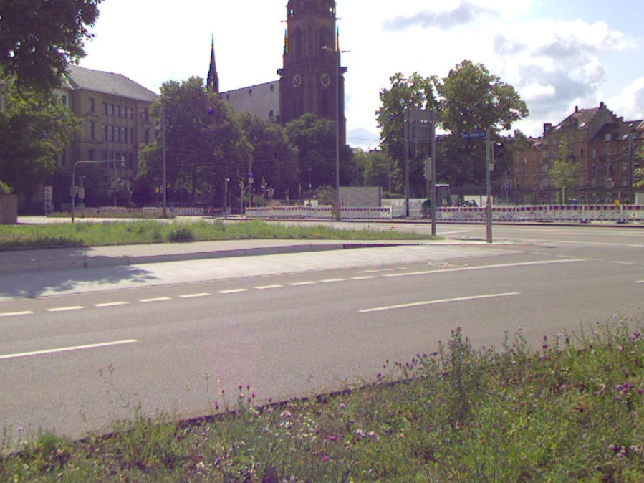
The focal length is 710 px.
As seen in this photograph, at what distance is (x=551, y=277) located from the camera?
1174 cm

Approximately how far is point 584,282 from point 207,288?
5693 millimetres

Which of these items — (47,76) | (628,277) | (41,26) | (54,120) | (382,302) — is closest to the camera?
(382,302)

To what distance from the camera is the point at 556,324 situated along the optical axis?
786 centimetres

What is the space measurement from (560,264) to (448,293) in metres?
5.07

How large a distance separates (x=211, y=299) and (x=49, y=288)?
344 centimetres

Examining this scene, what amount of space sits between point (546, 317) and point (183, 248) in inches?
380

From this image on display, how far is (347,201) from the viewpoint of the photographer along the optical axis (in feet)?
196

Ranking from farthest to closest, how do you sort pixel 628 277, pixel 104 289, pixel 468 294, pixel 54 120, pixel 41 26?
pixel 54 120, pixel 41 26, pixel 628 277, pixel 104 289, pixel 468 294

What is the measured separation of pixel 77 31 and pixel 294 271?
10.8 metres

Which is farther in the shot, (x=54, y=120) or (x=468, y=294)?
(x=54, y=120)

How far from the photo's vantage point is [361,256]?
1562cm

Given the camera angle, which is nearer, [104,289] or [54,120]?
[104,289]

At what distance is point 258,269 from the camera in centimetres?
1369

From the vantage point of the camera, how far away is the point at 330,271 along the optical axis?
13046 millimetres

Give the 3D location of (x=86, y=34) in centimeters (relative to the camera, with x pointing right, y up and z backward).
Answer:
(-677, 572, -1930)

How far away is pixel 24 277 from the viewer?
1234 cm

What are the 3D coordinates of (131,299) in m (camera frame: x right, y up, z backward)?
(-2.71, -0.80, -9.87)

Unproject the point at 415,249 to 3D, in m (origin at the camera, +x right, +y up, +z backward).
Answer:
(2.16, -0.17, -17.29)

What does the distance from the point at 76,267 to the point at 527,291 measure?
8.51 meters

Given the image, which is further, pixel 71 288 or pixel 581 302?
pixel 71 288

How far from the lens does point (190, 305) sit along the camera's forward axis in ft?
30.1

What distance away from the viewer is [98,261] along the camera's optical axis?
14.7 metres
